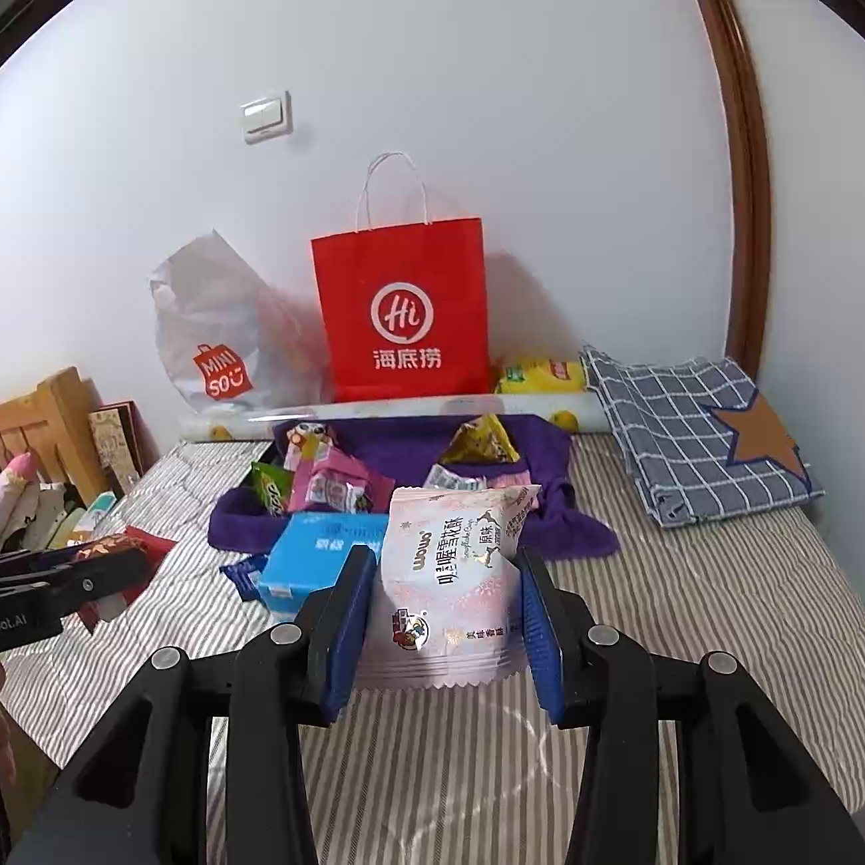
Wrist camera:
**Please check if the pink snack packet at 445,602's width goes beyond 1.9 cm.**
Yes

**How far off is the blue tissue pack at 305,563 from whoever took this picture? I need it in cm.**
It's about 27.6 cm away.

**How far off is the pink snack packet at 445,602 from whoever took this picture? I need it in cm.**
Looks like 9.8 cm.

